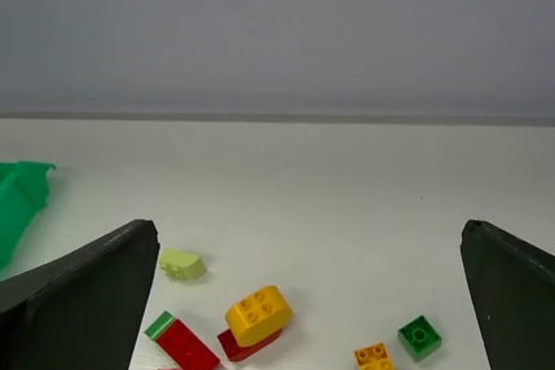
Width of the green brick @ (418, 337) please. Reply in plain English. I'd estimate 0.033 meters.
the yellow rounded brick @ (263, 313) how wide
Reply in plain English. It's about 0.059 meters across.
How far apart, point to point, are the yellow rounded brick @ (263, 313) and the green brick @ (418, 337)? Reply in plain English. They're about 0.160 meters apart.
